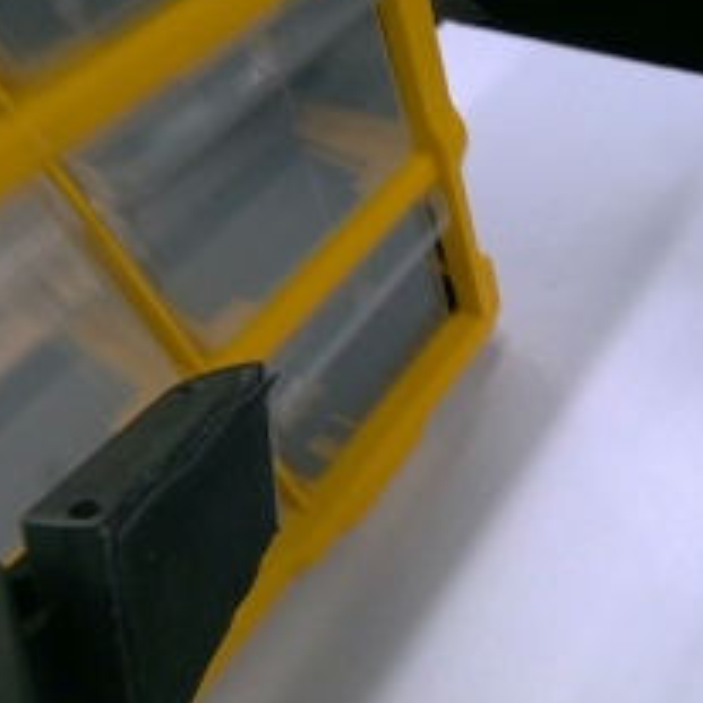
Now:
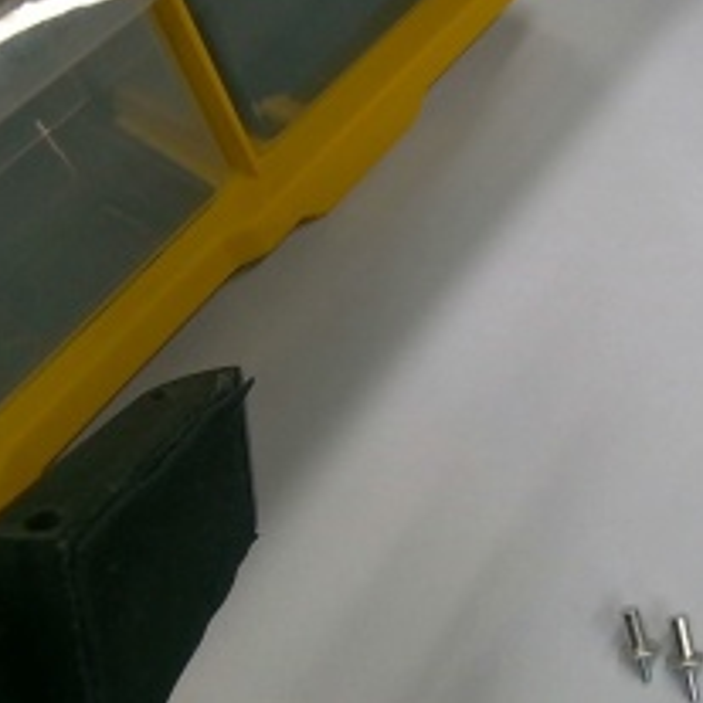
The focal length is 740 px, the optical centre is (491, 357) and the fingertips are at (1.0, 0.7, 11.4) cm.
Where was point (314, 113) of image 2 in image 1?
[347, 451]
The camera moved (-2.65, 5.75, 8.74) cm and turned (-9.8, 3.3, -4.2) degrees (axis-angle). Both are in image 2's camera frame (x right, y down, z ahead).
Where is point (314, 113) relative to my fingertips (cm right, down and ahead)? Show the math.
Match in image 1: (347, 451)
Lens distortion: small
Without the rotation = (347, 451) rotated by (9.8, -3.3, 4.2) degrees = (301, 312)
Parallax in y = 312 - 113 = 199 px
Pixels from centre = 312 - 357 = -45 px
Depth = (focal length × move down - pixels from centre × move ahead) / parallax = (740 × 5.75 - (-45) × 8.74) / 199 = (4255 - (-393.3)) / 199 = 4648.3 / 199 = 23.4 cm
Right of the camera = (x - centre x) × depth / focal length = (314 - 491) × 23.4 / 740 = -5.6 cm
Down from the camera = (y - centre y) × depth / focal length = (113 - 357) × 23.4 / 740 = -7.7 cm
Offset = (right, down, depth) - fingertips = (-5.6, -7.7, 23.4) - (1.0, 0.7, 11.4) = (-6.6, -8.4, 12.0) cm
Would the fingertips close on that exact spot? no
